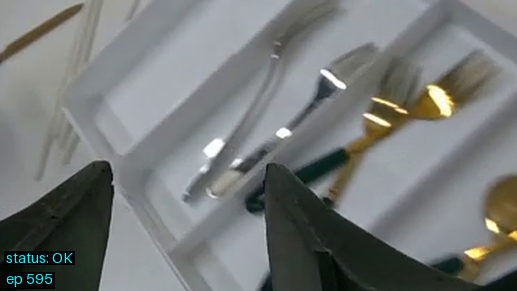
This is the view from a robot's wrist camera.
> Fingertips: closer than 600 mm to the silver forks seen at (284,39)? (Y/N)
Y
